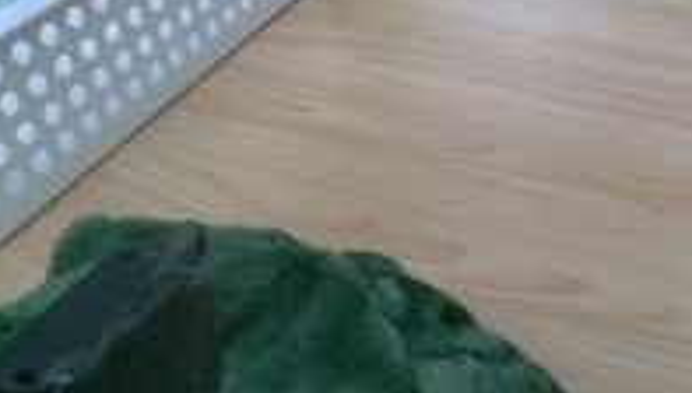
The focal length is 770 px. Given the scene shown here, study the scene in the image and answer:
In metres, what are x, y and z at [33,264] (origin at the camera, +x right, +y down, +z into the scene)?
(-0.131, 0.030, 0.346)

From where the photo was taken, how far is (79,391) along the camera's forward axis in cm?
6.7

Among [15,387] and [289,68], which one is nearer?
[15,387]

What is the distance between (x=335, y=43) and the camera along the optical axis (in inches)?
17.21

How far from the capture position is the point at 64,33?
0.353 metres

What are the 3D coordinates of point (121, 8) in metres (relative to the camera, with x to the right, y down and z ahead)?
(-0.102, -0.086, 0.374)

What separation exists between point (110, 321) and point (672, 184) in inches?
10.93

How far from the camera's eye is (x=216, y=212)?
34.8 centimetres

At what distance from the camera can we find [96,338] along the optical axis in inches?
2.85

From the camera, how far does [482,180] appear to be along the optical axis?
1.076 ft

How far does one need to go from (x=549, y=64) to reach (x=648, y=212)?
0.117m

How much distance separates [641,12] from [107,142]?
286 millimetres

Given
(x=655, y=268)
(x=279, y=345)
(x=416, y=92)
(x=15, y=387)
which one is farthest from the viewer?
(x=416, y=92)

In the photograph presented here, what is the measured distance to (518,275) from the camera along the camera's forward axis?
11.13 inches

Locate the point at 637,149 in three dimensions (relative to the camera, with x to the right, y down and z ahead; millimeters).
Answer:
(129, -21, 323)

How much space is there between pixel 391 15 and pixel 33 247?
9.00 inches

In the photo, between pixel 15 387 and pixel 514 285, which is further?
pixel 514 285

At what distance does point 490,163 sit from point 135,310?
27.2 cm

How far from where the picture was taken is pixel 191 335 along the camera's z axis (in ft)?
0.285

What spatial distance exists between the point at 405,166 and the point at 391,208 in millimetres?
28

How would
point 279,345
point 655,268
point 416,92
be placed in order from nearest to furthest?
point 279,345 → point 655,268 → point 416,92

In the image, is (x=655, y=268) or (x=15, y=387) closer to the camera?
(x=15, y=387)

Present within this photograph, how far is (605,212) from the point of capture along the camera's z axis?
0.979ft
